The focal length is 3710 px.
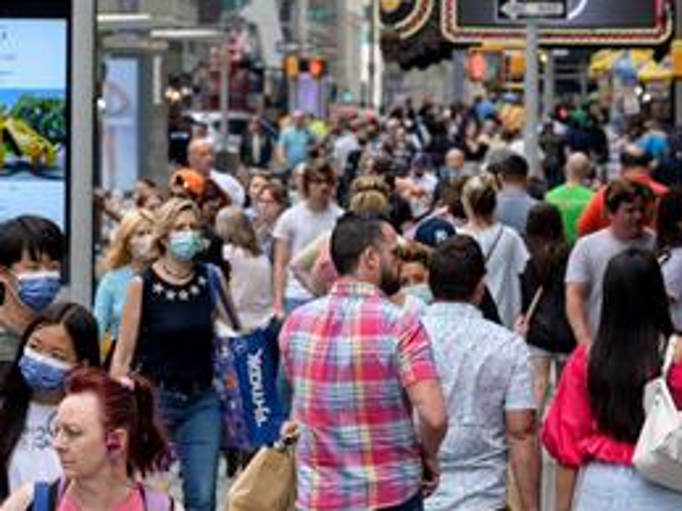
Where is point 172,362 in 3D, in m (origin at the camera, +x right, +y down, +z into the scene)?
(-0.65, 0.41, 14.26)

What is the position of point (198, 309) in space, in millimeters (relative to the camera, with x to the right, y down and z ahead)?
(-547, 208, 14251)

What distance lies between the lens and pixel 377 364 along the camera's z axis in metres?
10.8

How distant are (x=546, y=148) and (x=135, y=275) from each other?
103 ft

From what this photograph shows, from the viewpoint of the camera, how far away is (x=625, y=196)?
676 inches

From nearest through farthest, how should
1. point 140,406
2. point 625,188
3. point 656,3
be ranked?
point 140,406 < point 625,188 < point 656,3

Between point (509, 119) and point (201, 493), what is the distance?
4816 cm

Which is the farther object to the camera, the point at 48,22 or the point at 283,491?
the point at 48,22

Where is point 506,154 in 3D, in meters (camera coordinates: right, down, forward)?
(1.06, -0.65, 23.74)

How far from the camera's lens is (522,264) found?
20225 millimetres

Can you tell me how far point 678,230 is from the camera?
17337 millimetres

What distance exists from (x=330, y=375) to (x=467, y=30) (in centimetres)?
2538

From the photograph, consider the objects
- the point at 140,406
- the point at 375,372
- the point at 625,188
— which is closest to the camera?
the point at 140,406

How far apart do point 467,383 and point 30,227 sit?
1.53 meters

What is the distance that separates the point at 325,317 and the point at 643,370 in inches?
37.5

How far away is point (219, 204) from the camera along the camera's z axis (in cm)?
2185

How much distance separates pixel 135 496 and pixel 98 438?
0.17m

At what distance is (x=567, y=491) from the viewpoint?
11.3 metres

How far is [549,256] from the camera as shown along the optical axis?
59.0 ft

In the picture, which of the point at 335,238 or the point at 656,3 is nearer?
the point at 335,238

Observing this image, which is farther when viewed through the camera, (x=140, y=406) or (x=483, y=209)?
(x=483, y=209)

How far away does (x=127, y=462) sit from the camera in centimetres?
783

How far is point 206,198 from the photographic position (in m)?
21.4
